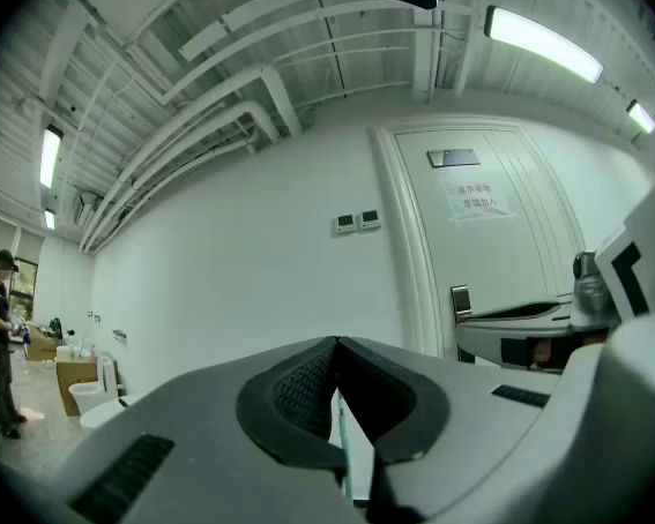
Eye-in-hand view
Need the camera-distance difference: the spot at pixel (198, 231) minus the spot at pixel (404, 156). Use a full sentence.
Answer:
Measured from the camera, the spot at pixel (198, 231) sits behind the spot at pixel (404, 156) by 11.7 inches.
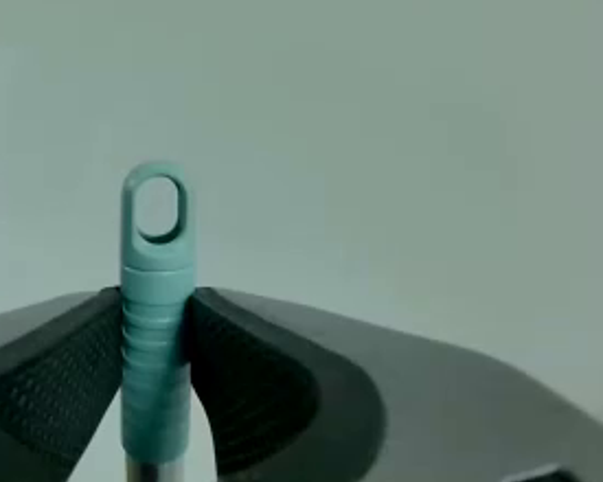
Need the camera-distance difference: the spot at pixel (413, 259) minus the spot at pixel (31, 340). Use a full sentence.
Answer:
Measured from the camera, the spot at pixel (413, 259) sits behind the spot at pixel (31, 340) by 5.6 inches.
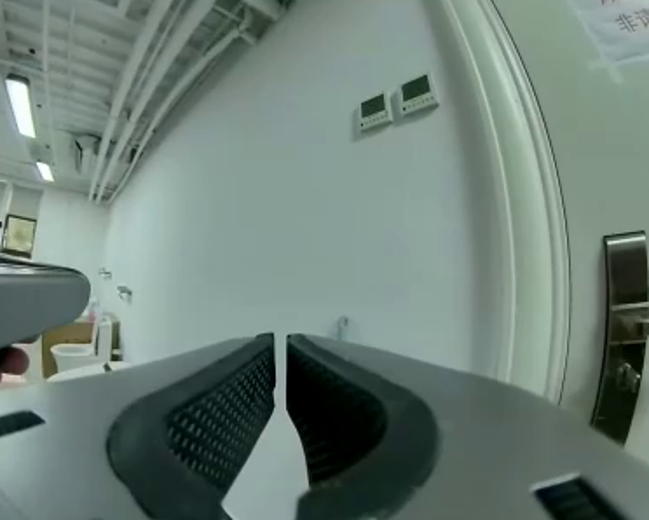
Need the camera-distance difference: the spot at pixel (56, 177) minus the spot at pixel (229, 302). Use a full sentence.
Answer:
Measured from the camera, the spot at pixel (56, 177) sits behind the spot at pixel (229, 302) by 88.3 inches.
